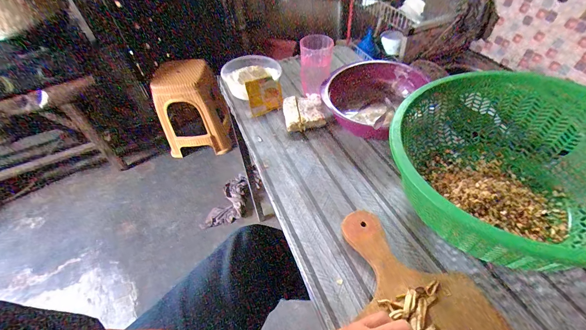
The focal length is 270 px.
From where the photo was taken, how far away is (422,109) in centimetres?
46.9

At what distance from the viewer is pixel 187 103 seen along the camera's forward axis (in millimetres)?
1414

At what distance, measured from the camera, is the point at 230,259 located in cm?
53.7

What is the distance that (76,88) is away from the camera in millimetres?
1250

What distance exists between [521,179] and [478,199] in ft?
0.36

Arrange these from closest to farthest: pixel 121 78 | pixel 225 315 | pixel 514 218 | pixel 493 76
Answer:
pixel 514 218 < pixel 493 76 < pixel 225 315 < pixel 121 78

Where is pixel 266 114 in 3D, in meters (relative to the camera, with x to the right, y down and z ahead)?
(-0.061, -0.115, 0.620)

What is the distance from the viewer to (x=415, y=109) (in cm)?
45.5

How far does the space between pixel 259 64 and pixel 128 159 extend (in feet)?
3.88

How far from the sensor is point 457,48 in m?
0.85

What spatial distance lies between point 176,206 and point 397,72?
125.5cm

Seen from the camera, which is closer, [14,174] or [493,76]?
[493,76]

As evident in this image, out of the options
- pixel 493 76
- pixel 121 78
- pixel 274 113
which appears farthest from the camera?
pixel 121 78

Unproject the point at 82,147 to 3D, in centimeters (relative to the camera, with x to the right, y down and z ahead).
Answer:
(-106.8, -8.8, 138.4)

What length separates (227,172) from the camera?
5.428 ft

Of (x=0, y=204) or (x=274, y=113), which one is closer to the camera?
(x=274, y=113)

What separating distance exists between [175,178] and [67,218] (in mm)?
556

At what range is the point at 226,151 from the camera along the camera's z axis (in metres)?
1.59

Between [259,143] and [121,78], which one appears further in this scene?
[121,78]

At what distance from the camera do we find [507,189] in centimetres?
42.1

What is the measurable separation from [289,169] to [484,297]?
34.2 centimetres

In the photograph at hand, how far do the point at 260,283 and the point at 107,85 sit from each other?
1296 millimetres

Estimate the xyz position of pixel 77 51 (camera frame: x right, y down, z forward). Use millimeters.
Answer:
(-978, -512, 1236)
